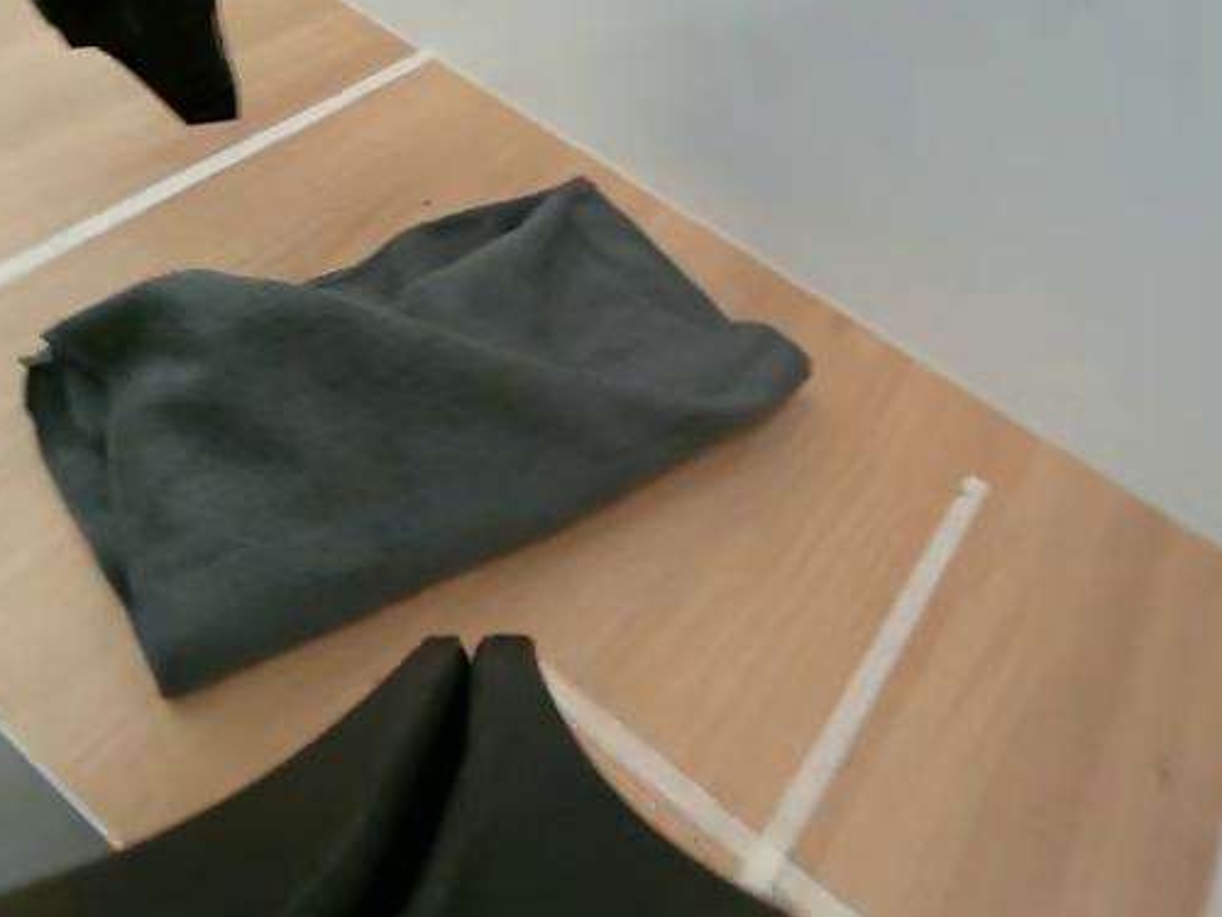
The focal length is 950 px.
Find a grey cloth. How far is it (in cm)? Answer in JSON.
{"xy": [274, 453], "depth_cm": 42.8}
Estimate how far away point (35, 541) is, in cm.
38.0
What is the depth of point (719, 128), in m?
0.53
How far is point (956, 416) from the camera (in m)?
0.57
